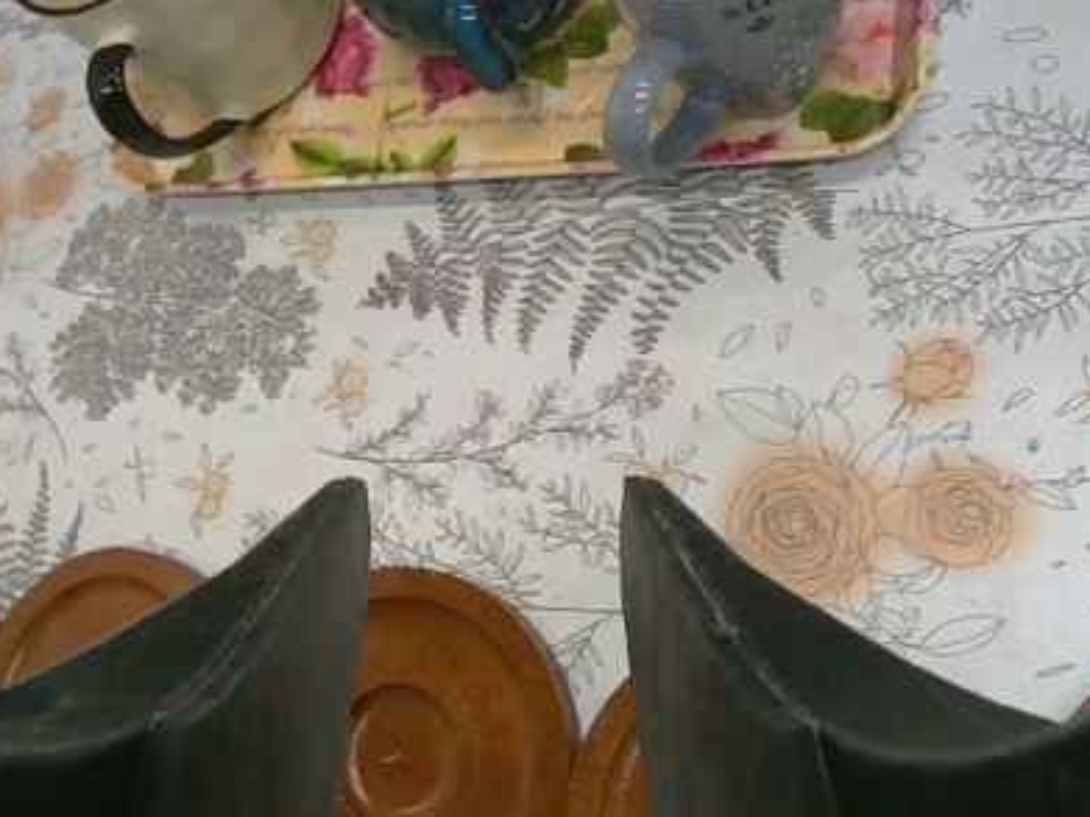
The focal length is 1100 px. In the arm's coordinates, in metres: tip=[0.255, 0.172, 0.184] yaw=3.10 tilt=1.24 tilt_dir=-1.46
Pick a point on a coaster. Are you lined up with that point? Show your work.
Coaster: pixel (450, 815)
Going straight down, the gripper lands at: (744, 631)
Offset right in the image ≈ -0.085 m
Offset up in the image ≈ -0.049 m
Image right, in the arm's axes = (cos(yaw), sin(yaw)) = (cos(3.10), sin(3.10)) = (-0.999, 0.042)
Image up, in the arm's axes = (-sin(yaw), cos(yaw)) = (-0.042, -0.999)
Move = offset right × image right + offset up × image up = -0.085 × (-0.999, 0.042) + (-0.049) × (-0.042, -0.999) = (0.087, 0.045) m
Goal = tip + move = (0.255, 0.172) + (0.087, 0.045) = (0.342, 0.217) m
Length of the move = √(0.087² + 0.045²) = 0.098 m
Lined up (within 0.02 m)? 0.098 ≥ 0.02, so no
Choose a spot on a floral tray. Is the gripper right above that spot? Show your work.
Floral tray: pixel (386, 115)
Going straight down, the gripper lands at: (744, 631)
Offset right in the image ≈ -0.114 m
Offset up in the image ≈ 0.182 m
Image right, in the arm's axes = (cos(yaw), sin(yaw)) = (cos(3.10), sin(3.10)) = (-0.999, 0.042)
Image up, in the arm's axes = (-sin(yaw), cos(yaw)) = (-0.042, -0.999)
Move = offset right × image right + offset up × image up = -0.114 × (-0.999, 0.042) + 0.182 × (-0.042, -0.999) = (0.106, -0.187) m
Goal = tip + move = (0.255, 0.172) + (0.106, -0.187) = (0.361, -0.015) m
Length of the move = √(0.106² + (-0.187)²) = 0.215 m
Lined up (within 0.02 m)? 0.215 ≥ 0.02, so no
